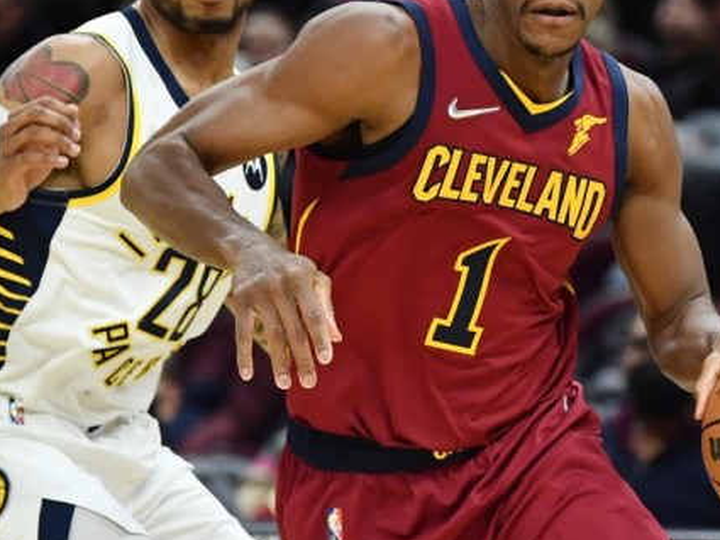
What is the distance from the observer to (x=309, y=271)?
7.92 metres

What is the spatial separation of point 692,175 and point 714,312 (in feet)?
27.9

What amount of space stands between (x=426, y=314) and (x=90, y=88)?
1039 millimetres

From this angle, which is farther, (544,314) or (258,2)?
(258,2)

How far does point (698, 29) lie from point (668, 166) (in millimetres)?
11364

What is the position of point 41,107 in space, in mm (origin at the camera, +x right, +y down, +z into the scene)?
(-654, -334, 9276)

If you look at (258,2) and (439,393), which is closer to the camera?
(439,393)

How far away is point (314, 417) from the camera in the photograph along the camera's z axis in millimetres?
9496

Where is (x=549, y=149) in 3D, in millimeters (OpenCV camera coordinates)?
(389, -247, 9261)

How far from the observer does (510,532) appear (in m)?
9.22

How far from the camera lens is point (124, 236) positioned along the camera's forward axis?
387 inches

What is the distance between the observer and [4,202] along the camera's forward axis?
370 inches

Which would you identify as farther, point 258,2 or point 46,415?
point 258,2

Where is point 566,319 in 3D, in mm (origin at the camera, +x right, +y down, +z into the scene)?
(448, 107, 9803)

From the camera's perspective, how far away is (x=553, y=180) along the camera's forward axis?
9262 mm

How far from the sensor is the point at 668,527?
14.4 meters

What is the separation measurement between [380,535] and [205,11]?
1.51 metres

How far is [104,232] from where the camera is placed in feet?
32.2

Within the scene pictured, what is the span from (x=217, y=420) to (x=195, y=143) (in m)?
10.4

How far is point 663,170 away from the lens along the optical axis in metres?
9.65

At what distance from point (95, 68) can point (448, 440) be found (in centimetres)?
125
